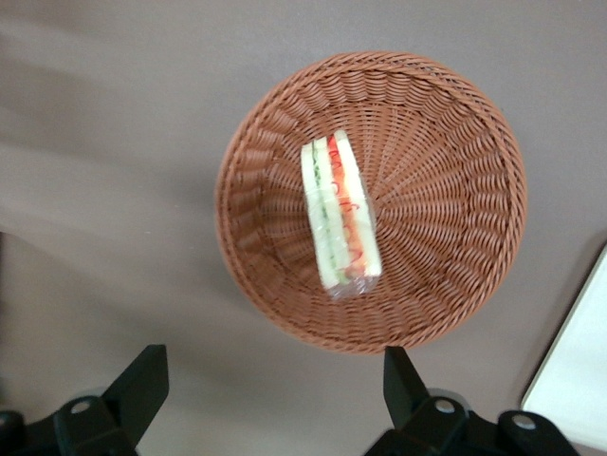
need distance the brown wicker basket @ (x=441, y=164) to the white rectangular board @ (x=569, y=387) Between the brown wicker basket @ (x=441, y=164) and the white rectangular board @ (x=569, y=387), the distance is 322 millimetres.
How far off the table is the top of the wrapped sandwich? The top of the wrapped sandwich is 130 millimetres above the table.
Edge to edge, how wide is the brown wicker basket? The brown wicker basket is approximately 289 millimetres in width.
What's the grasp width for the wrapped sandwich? The real width of the wrapped sandwich is roughly 53 millimetres.
